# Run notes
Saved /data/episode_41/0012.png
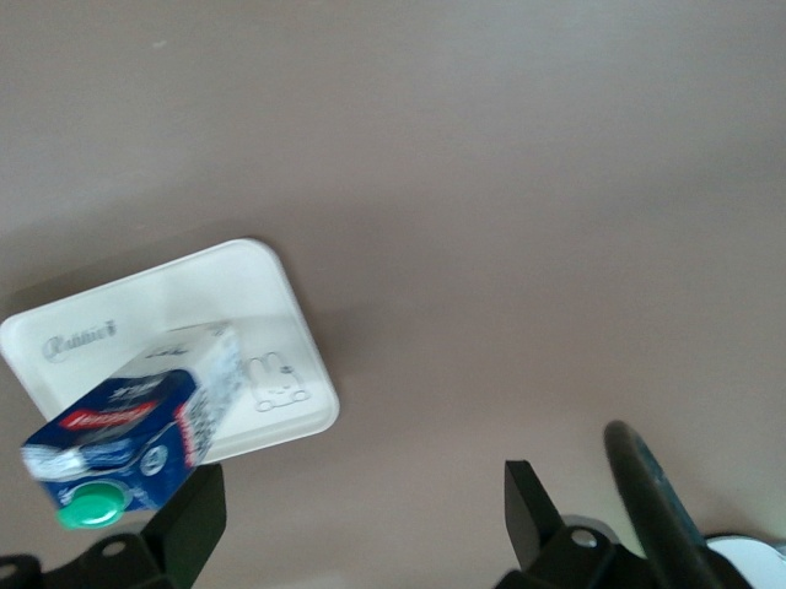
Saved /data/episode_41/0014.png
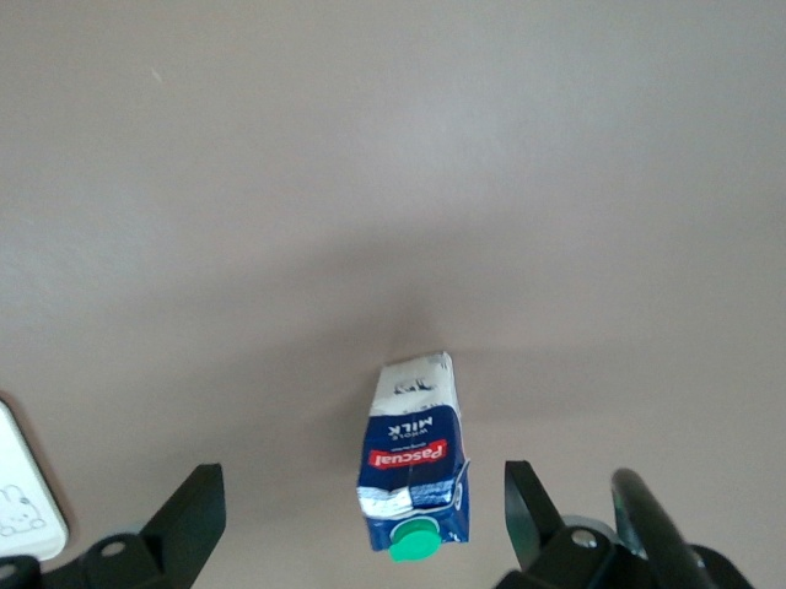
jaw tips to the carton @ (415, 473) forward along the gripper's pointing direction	0.10 meters
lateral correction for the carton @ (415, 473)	0.02 meters to the right
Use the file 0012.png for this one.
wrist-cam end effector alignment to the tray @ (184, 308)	0.19 meters to the left, 0.01 meters up
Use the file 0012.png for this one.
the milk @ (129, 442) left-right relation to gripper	left
